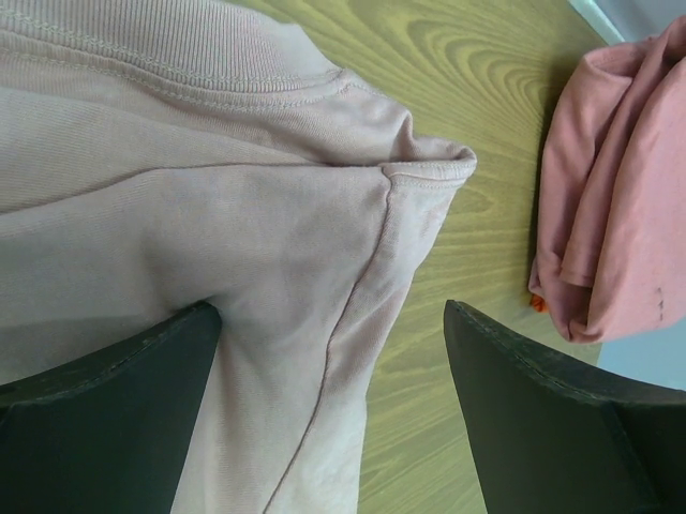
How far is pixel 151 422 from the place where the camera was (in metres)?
0.10

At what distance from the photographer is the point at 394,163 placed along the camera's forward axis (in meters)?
0.18

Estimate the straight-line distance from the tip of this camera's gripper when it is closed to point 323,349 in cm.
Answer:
3.1

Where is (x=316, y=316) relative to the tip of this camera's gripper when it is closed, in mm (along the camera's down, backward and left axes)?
(5, -16, 6)

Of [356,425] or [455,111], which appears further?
[455,111]

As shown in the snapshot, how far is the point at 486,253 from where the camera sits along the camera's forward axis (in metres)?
0.28

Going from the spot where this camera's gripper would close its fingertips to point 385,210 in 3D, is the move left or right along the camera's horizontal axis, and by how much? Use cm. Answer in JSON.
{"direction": "right", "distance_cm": 2.2}

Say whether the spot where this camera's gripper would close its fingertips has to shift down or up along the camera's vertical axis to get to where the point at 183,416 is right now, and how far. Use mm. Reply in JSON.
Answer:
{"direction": "down", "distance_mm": 28}

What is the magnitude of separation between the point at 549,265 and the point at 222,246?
258 millimetres

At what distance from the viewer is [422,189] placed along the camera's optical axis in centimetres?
18.9

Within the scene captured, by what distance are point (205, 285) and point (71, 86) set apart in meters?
0.07

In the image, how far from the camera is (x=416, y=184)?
18.5 centimetres

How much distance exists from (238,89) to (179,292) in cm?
6.7

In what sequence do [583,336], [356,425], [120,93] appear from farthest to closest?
[583,336]
[356,425]
[120,93]

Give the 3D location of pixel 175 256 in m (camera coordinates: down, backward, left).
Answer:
(-0.002, -0.130, 0.053)

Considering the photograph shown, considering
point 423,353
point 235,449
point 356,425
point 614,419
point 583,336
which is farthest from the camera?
point 583,336

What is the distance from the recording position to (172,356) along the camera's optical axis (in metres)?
0.11

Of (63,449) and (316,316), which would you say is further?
(316,316)

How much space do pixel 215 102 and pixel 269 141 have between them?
0.96 inches

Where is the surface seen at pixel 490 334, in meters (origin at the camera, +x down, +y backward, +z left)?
(0.018, -0.106, -0.037)

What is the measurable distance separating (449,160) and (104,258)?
15.2 cm

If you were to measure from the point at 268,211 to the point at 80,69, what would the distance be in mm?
65

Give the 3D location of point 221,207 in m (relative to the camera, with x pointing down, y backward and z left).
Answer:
(-0.018, -0.134, 0.040)

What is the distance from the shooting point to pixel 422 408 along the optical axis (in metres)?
0.27

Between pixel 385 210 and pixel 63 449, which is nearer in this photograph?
pixel 63 449

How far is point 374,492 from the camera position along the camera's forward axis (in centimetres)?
25.8

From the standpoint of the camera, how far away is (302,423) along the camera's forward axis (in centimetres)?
17.7
